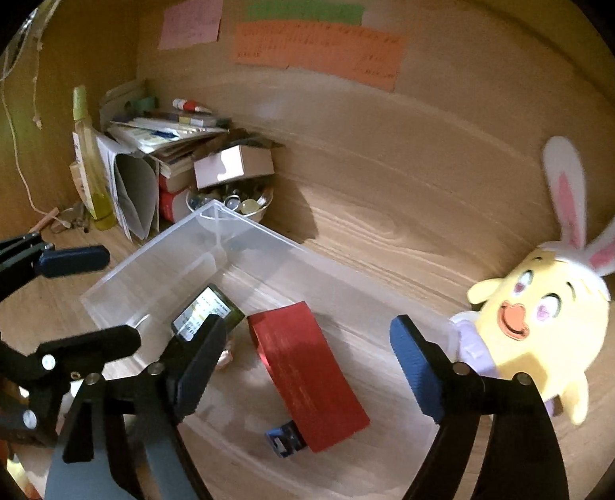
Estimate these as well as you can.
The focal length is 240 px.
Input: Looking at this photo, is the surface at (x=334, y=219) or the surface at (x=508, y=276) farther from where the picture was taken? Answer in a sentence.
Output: Comparing how far the surface at (x=334, y=219) and the surface at (x=508, y=276) are from the camera, the farther is the surface at (x=334, y=219).
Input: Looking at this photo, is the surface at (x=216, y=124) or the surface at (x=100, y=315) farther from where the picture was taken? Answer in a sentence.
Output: Comparing how far the surface at (x=216, y=124) and the surface at (x=100, y=315) are from the camera, the farther is the surface at (x=216, y=124).
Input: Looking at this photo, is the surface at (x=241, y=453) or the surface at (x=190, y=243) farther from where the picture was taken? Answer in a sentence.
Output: Comparing how far the surface at (x=241, y=453) and the surface at (x=190, y=243) are from the camera, the farther is the surface at (x=190, y=243).
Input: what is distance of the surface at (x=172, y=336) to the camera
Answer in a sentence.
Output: The surface at (x=172, y=336) appears at a camera distance of 16.9 centimetres.
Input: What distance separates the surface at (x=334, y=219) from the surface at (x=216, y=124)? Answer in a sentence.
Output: The distance of the surface at (x=334, y=219) from the surface at (x=216, y=124) is about 20.0 centimetres.
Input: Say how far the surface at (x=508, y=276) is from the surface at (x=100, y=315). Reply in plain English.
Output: Straight-line distance, the surface at (x=508, y=276) to the surface at (x=100, y=315): 38.1 centimetres.
